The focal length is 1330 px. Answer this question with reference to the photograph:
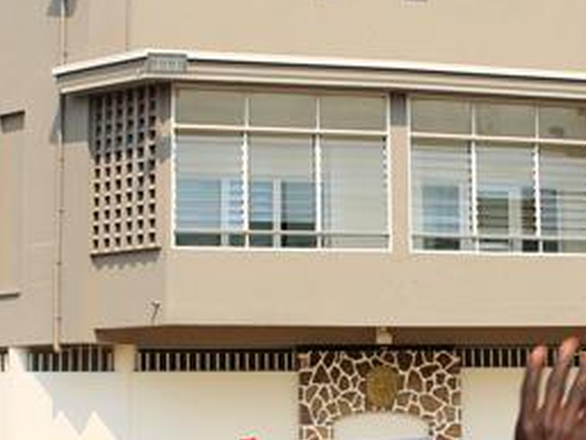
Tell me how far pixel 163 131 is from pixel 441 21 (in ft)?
14.7

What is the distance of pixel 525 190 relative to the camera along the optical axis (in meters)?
19.6

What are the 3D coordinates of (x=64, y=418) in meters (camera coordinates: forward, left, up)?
(19.25, 3.21, -2.81)

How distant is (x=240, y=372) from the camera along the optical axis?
1966 cm

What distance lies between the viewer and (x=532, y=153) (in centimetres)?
1968

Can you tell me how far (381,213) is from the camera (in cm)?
1917

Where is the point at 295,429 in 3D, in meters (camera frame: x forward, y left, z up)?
(19.46, -0.04, -3.06)

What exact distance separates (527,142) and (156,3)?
5.80 m

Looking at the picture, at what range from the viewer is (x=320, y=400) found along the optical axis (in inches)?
775

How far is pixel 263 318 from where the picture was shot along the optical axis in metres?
18.5

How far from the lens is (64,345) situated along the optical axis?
19347 millimetres

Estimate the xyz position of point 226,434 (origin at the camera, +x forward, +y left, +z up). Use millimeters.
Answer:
(19251, 939, -3076)

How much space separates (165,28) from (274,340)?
188 inches

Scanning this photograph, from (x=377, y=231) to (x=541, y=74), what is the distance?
3.36m

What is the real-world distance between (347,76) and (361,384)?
459 centimetres

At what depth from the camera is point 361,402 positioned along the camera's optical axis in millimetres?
19758

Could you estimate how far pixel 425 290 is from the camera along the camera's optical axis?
19012 mm

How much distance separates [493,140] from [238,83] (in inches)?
153
